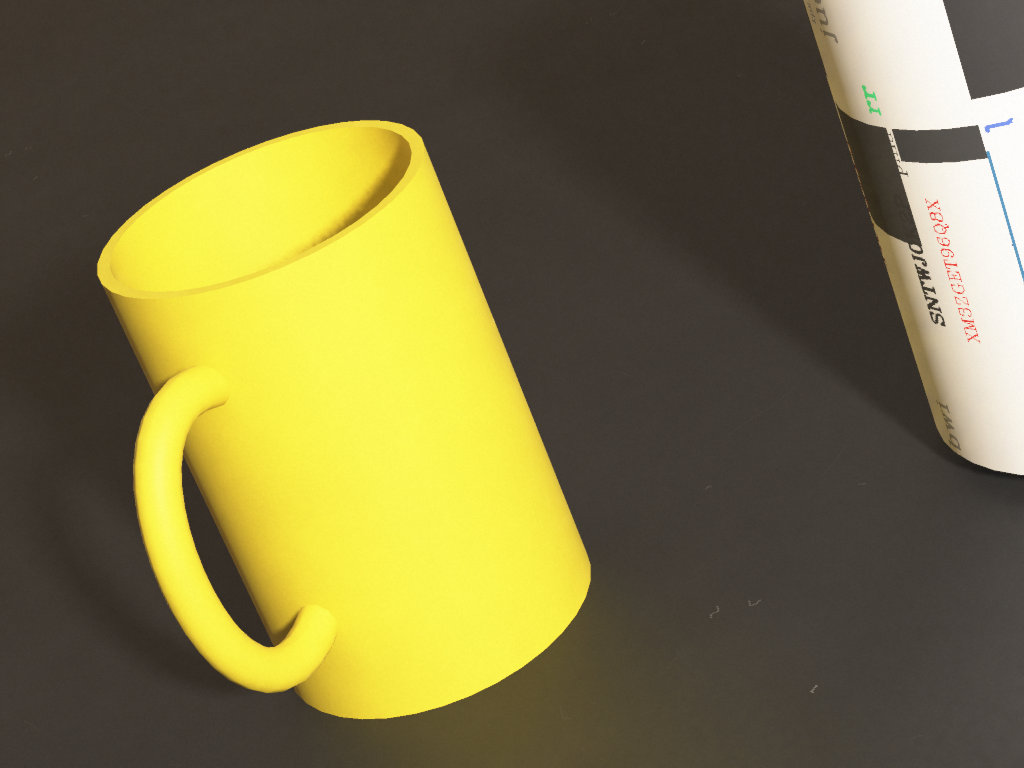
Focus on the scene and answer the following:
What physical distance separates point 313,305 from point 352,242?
0.61 inches

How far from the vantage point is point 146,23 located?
112.7cm

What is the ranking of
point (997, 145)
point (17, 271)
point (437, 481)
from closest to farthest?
point (997, 145) → point (437, 481) → point (17, 271)

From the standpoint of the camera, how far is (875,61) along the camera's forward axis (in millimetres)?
527

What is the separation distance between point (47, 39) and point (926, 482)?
0.671 metres

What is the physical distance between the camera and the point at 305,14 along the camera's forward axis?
1059 mm

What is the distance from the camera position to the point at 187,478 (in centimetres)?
72.4

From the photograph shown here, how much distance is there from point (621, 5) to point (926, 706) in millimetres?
468

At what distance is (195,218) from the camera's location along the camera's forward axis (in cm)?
59.5

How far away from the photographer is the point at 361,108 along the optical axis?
938 mm

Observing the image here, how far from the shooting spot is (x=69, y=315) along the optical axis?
86.2 cm

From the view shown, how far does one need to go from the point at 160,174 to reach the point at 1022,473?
46.5 centimetres

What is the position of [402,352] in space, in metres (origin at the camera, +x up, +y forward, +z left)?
(0.007, 0.546, 0.023)

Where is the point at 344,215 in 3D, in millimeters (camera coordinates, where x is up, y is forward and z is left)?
(40, 602, 40)

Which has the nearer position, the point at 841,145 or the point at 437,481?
the point at 437,481

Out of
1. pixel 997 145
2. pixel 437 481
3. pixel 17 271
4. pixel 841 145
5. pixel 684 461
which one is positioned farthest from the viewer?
pixel 17 271

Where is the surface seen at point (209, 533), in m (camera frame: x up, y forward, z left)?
(-0.040, 0.691, 0.082)

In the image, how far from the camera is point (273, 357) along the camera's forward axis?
53.8cm

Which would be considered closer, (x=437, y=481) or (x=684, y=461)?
(x=437, y=481)

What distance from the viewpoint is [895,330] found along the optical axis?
25.88 inches

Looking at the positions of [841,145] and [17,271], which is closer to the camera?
[841,145]

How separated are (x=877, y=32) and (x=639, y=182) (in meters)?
0.274

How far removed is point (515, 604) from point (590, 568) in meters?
0.036
